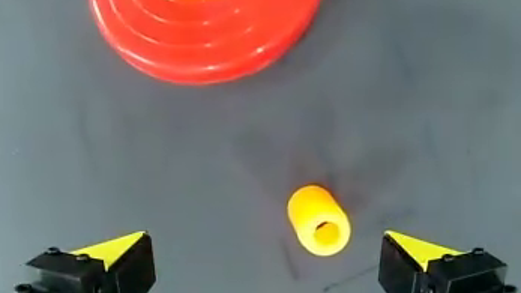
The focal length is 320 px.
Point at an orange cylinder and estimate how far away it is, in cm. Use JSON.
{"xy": [320, 221], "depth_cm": 15.7}
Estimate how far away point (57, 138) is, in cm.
20.5
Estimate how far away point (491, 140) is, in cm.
21.5
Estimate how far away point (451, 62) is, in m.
0.213
